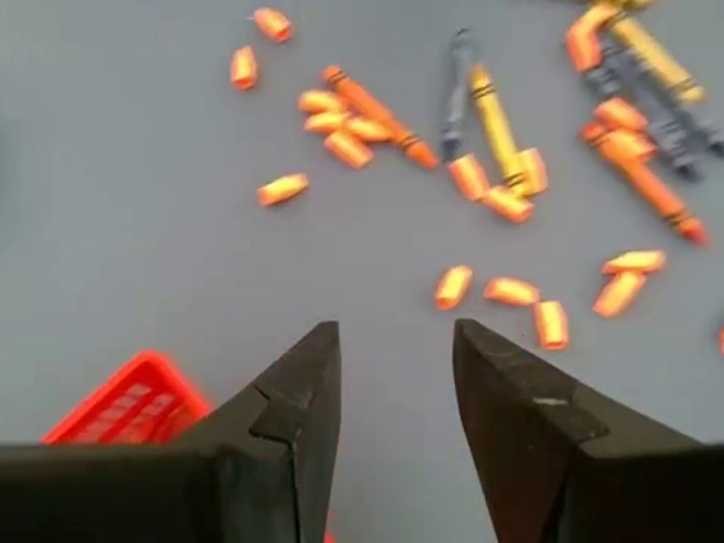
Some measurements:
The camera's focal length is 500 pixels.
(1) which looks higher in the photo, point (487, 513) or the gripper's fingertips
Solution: the gripper's fingertips
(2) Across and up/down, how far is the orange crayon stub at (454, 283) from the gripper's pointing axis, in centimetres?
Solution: right 4.4 centimeters; down 4.3 centimeters
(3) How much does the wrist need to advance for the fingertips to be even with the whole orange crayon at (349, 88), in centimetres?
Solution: approximately 22.0 centimeters
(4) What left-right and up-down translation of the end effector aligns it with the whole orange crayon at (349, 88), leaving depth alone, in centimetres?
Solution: left 1.1 centimeters; up 5.1 centimeters
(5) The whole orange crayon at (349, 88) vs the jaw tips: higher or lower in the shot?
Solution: higher
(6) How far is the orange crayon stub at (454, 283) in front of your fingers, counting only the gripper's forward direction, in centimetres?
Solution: approximately 14.3 centimeters
